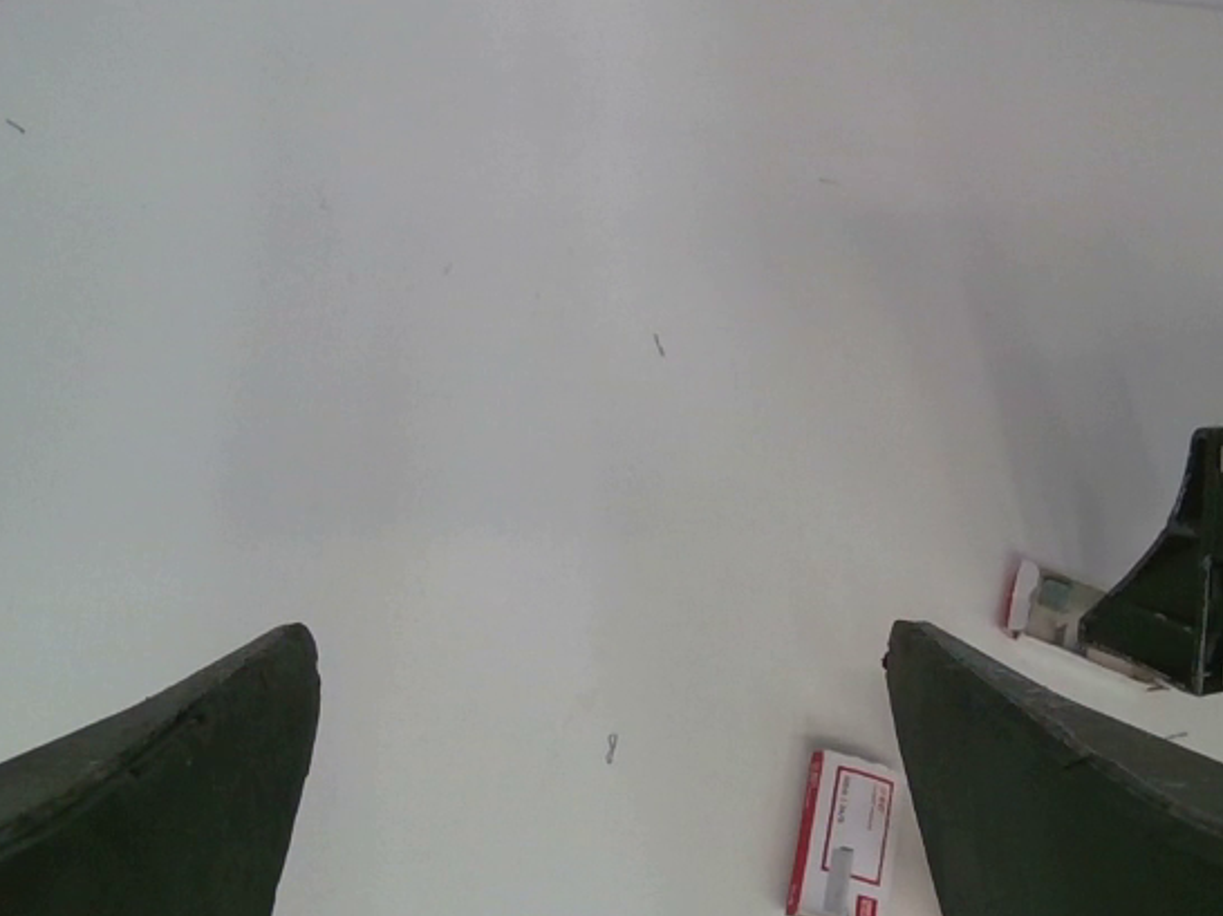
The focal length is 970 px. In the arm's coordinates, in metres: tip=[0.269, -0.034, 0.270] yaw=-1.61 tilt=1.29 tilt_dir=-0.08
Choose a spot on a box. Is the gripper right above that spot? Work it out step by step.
Box: at (843, 865)
Spot straight below the gripper: (522, 830)
Error right in the picture ~ 0.128 m
Error up in the picture ~ -0.014 m
Picture right, in the arm's axes = (cos(yaw), sin(yaw)) = (cos(-1.61), sin(-1.61)) = (-0.039, -0.999)
Picture up, in the arm's axes = (-sin(yaw), cos(yaw)) = (0.999, -0.039)
Move = error right * picture right + error up * picture up = 0.128 * (-0.039, -0.999) + (-0.014) * (0.999, -0.039) = (-0.019, -0.127) m
Goal = tip + move = (0.269, -0.034) + (-0.019, -0.127) = (0.250, -0.161) m
Distance to move = sqrt((-0.019)**2 + (-0.127)**2) = 0.128 m
Lined up (within 0.02 m)? 0.128 >= 0.02, so no
